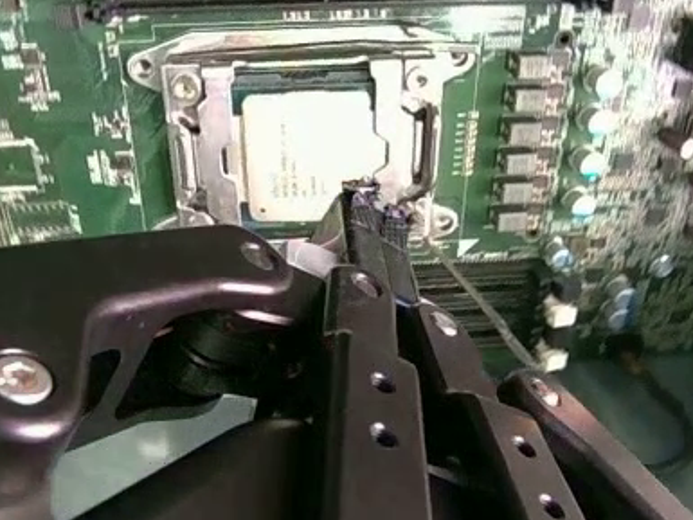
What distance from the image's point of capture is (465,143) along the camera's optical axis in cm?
23.1

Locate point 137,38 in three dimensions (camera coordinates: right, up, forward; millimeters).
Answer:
(-61, 64, 204)

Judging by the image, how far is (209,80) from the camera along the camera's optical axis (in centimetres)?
20.5

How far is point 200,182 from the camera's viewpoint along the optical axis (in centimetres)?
22.1

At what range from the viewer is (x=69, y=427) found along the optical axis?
0.068 metres

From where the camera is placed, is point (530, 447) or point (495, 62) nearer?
point (530, 447)

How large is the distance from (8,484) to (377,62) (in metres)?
0.167

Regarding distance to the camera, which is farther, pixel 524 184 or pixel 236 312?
pixel 524 184

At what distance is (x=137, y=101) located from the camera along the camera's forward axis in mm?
213

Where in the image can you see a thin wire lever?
[425, 153]

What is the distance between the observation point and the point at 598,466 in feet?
0.355

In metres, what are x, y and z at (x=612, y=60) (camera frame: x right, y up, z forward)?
(0.081, 0.061, 0.223)

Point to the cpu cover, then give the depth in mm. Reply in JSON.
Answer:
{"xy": [204, 150], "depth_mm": 215}

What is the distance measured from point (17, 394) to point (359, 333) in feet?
0.173

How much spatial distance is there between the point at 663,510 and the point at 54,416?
0.084m

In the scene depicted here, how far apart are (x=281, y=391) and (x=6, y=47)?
0.488ft

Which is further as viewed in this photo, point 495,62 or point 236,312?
point 495,62

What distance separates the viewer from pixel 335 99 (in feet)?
0.694

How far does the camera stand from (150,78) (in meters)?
0.208
